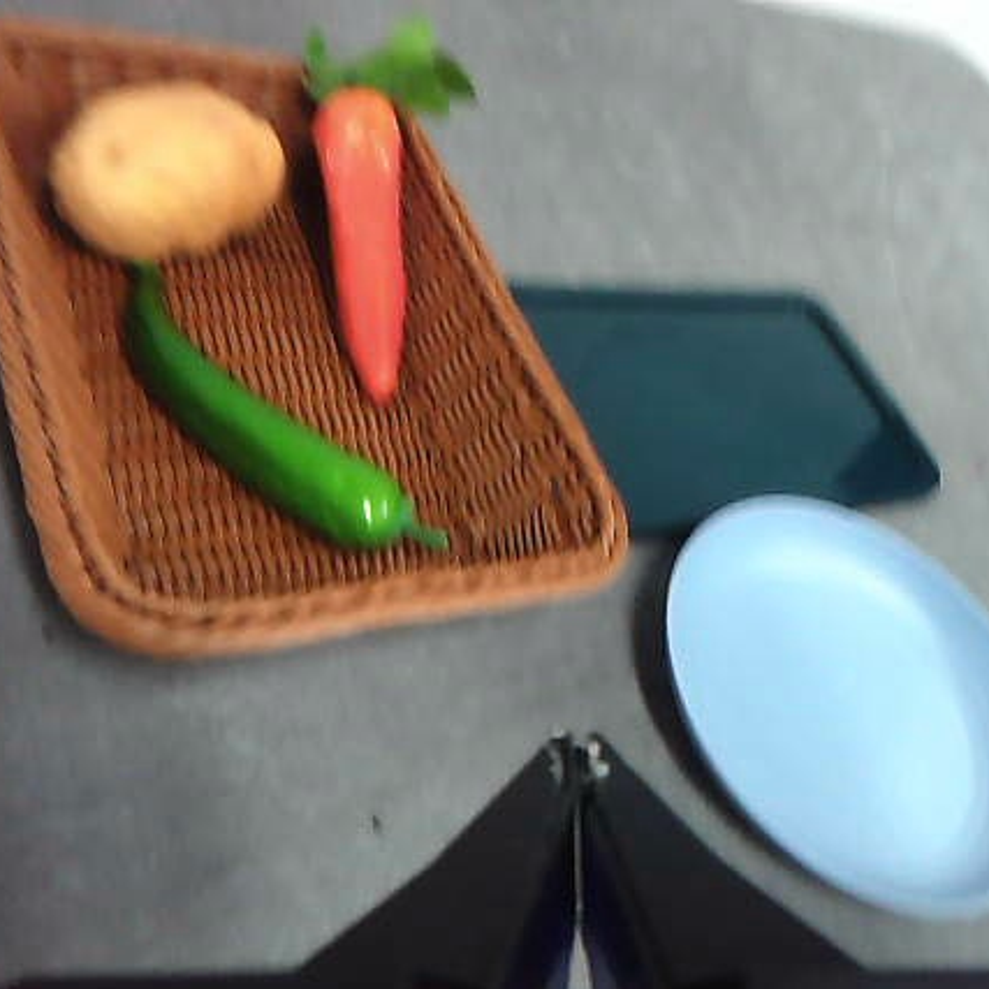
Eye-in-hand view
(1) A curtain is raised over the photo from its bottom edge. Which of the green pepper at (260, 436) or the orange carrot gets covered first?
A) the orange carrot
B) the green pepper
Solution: B
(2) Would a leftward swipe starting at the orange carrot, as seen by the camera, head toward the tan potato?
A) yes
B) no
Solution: A
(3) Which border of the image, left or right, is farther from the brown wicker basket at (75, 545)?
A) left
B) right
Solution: B
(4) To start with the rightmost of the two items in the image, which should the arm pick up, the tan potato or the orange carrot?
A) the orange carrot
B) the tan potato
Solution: A
